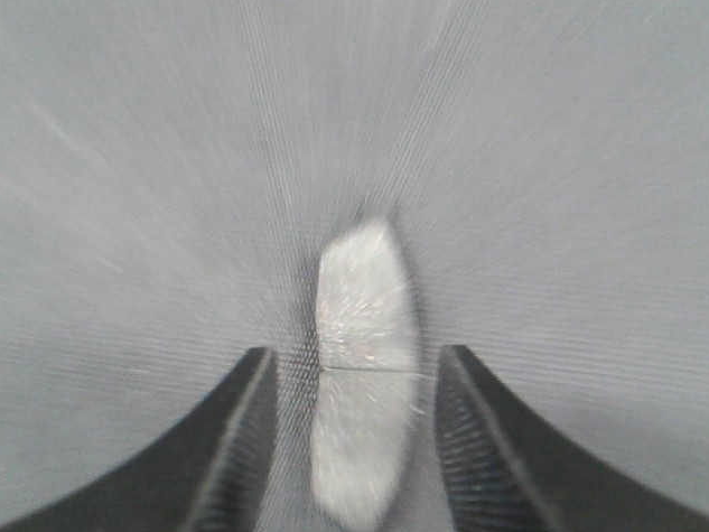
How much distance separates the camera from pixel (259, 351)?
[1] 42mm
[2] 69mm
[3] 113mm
[3]

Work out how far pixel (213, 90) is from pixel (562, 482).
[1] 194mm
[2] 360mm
[1]

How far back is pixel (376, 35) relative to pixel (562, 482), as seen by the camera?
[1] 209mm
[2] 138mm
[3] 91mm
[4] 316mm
[2]

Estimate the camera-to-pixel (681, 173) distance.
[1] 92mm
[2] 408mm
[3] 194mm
[3]

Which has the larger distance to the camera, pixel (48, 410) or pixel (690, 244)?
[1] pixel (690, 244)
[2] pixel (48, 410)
[2]

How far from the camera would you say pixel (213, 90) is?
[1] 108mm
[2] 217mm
[2]

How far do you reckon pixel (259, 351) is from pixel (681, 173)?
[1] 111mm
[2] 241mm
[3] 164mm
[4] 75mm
[3]

